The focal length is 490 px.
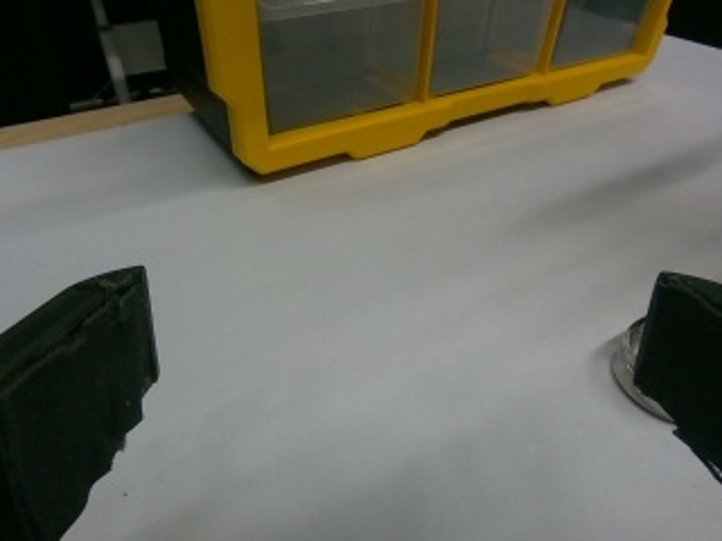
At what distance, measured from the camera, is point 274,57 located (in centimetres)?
26.0

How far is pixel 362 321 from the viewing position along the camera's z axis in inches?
8.27

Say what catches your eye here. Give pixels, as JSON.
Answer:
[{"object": "case", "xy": [630, 357]}]

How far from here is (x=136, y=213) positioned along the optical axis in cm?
26.7

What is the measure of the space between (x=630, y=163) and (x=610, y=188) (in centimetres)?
4.4

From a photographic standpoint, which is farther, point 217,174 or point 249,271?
point 217,174

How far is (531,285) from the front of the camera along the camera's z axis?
0.763 feet

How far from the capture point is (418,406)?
0.584ft

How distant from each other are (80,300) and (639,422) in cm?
18.3

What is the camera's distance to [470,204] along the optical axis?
0.28 metres

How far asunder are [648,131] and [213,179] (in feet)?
1.05

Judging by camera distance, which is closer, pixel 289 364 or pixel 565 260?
pixel 289 364

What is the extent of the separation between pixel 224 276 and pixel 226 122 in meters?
0.11

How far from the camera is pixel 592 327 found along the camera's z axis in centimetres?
21.2

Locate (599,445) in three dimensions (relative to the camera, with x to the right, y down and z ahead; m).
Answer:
(0.082, 0.060, 0.169)

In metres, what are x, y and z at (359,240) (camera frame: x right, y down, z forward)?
(-0.001, -0.016, 0.254)

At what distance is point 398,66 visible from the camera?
31.1cm

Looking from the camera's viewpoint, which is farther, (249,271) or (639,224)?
(639,224)
